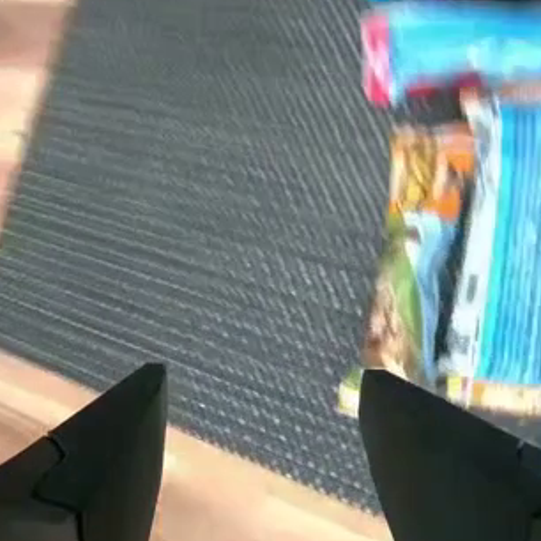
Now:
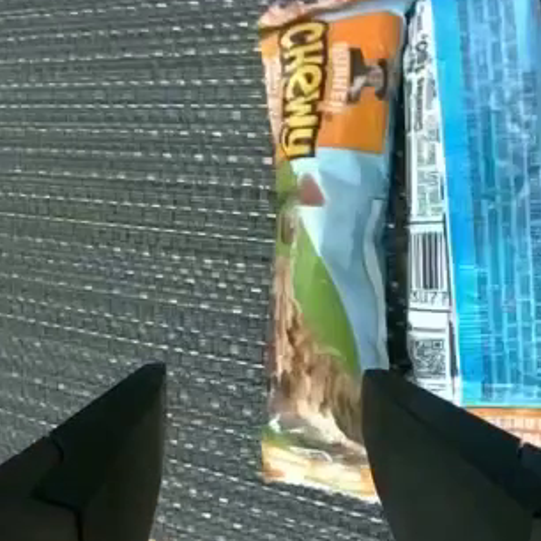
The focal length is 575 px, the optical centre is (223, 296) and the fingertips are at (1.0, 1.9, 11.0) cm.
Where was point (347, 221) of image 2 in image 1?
[428, 255]
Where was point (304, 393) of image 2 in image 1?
[387, 349]
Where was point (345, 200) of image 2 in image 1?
[430, 243]
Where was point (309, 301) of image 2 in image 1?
[402, 294]
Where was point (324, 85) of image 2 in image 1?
[431, 181]
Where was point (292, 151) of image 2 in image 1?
[404, 207]
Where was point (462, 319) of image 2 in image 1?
[484, 324]
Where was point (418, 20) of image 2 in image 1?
[488, 160]
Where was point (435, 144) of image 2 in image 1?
[485, 227]
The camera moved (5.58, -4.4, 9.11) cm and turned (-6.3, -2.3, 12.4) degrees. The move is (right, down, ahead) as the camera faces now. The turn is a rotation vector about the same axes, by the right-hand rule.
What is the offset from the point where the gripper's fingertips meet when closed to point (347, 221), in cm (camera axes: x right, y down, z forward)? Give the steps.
Match in image 1: (428, 255)
Lens distortion: small
Without the rotation = (428, 255) rotated by (6.3, 2.3, -12.4) degrees = (437, 143)
Parallax in x = 437 - 347 = 90 px
Pixels from centre = 437 - 223 = 214 px
Depth = (focal length × move right - pixels from centre × move ahead) / parallax = (575 × 5.58 - 214 × 9.11) / 90 = (3208.5 - 1949.54) / 90 = 1258.96 / 90 = 14.0 cm
Right of the camera = (x - centre x) × depth / focal length = (347 - 223) × 14.0 / 575 = 3.0 cm
Down from the camera = (y - centre y) × depth / focal length = (221 - 296) × 14.0 / 575 = -1.8 cm
Offset = (right, down, depth) - fingertips = (3.0, -1.8, 14.0) - (1.0, 1.9, 11.0) = (2.0, -3.7, 3.0) cm
Between the fingers? no
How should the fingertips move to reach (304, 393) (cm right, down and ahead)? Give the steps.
Match in image 1: (387, 349)
Lens distortion: small
Without the rotation = (387, 349) rotated by (6.3, 2.3, -12.4) degrees = (413, 247)
Parallax in y = 247 - 393 = -146 px
Pixels from centre = 247 - 296 = -49 px
Depth = (focal length × move down - pixels from centre × move ahead) / parallax = (575 × (-4.4) - (-49) × 9.11) / (-146) = (-2530 - (-446.39)) / (-146) = -2083.61 / (-146) = 14.3 cm
Right of the camera = (x - centre x) × depth / focal length = (304 - 223) × 14.3 / 575 = 2.0 cm
Down from the camera = (y - centre y) × depth / focal length = (393 - 296) × 14.3 / 575 = 2.4 cm
Offset = (right, down, depth) - fingertips = (2.0, 2.4, 14.3) - (1.0, 1.9, 11.0) = (1.0, 0.5, 3.3) cm
Between the fingers? no
